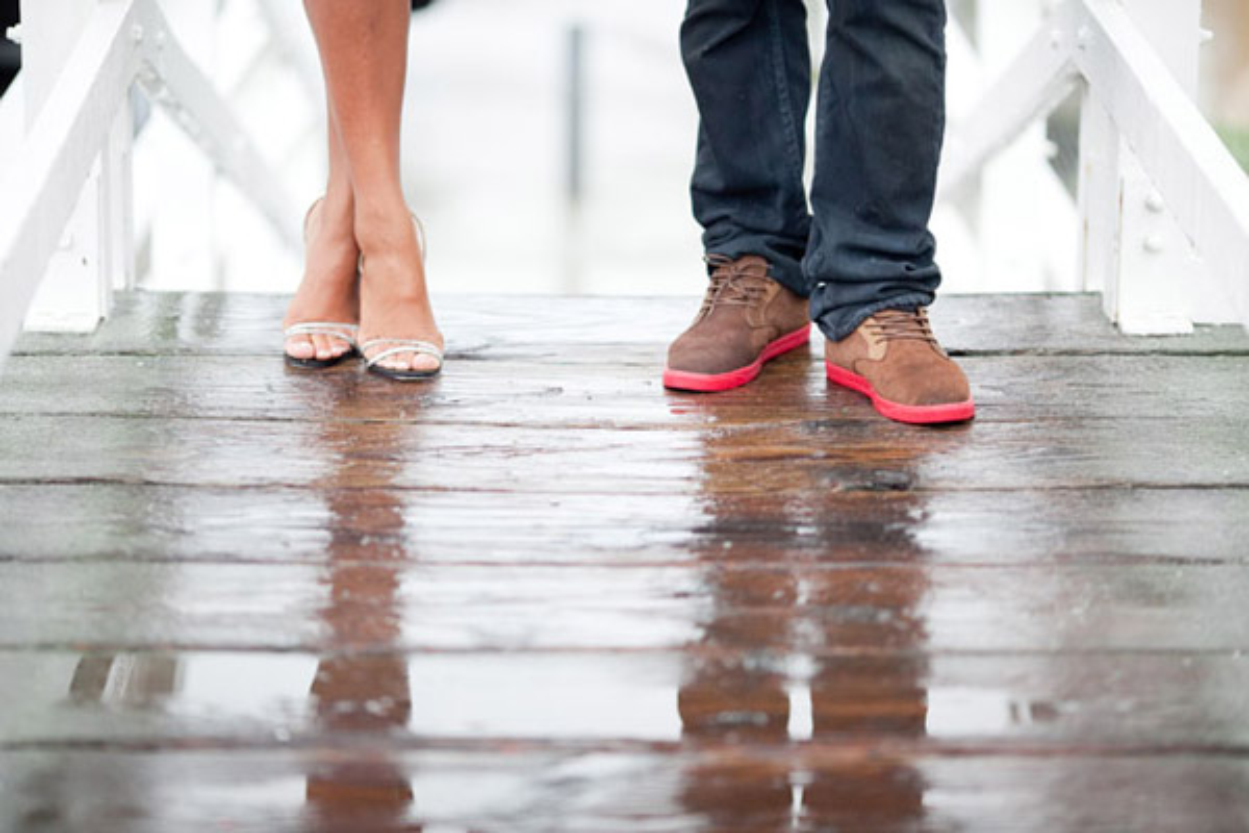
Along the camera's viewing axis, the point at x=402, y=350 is ten feet out.
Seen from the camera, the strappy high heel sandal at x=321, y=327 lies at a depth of ten feet.
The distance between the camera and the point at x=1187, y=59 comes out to ten feet.
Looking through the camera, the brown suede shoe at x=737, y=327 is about ten feet away.
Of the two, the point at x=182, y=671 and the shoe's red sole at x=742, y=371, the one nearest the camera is the point at x=182, y=671.
